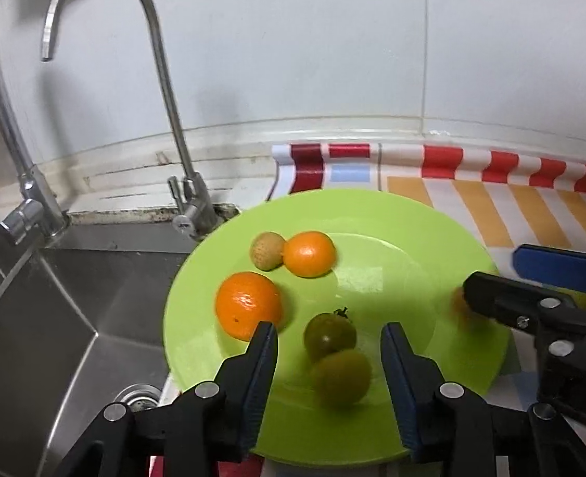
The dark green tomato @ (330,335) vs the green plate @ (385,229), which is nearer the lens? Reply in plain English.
The dark green tomato is closer to the camera.
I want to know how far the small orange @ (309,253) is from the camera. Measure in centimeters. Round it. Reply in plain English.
Somewhere near 21 centimeters.
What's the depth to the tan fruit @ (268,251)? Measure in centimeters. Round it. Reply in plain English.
22 centimeters, roughly.
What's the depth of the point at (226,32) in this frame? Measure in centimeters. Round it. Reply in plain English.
The camera is 28 centimeters from the point at (226,32).
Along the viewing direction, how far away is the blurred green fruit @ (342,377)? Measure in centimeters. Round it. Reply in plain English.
Estimated at 14 centimeters.
